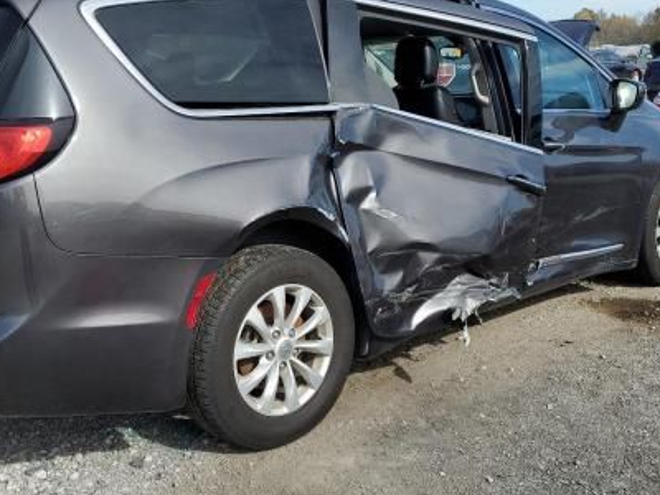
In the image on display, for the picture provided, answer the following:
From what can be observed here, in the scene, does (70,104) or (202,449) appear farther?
(202,449)

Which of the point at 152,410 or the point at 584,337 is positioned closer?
the point at 152,410

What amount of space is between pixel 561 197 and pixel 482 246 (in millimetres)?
790

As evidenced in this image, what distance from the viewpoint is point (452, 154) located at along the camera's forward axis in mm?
3834

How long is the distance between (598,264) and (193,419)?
275 cm

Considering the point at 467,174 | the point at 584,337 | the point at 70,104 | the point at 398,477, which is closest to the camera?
the point at 70,104

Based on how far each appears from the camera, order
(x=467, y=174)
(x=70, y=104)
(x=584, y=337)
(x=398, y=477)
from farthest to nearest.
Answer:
(x=584, y=337), (x=467, y=174), (x=398, y=477), (x=70, y=104)

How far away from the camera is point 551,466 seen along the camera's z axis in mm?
3264

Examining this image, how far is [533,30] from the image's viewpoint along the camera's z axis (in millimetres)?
4512

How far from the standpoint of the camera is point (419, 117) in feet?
12.2

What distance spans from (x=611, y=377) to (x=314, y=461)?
1638 mm

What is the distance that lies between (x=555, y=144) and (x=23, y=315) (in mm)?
2899

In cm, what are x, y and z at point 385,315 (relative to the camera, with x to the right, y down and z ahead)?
(23, 29, 362)

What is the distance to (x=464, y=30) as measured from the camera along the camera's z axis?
406 centimetres

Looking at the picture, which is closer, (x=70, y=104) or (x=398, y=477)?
(x=70, y=104)

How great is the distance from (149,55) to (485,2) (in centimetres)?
218

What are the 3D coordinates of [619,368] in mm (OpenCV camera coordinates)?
(1426, 595, 4228)

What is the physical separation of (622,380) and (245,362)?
75.1 inches

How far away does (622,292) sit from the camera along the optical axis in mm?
5507

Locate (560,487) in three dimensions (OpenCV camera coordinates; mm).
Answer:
(827, 862, 3104)

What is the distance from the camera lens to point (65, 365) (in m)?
2.79

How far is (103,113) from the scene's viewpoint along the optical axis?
2.75 metres

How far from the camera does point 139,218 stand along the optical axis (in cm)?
280
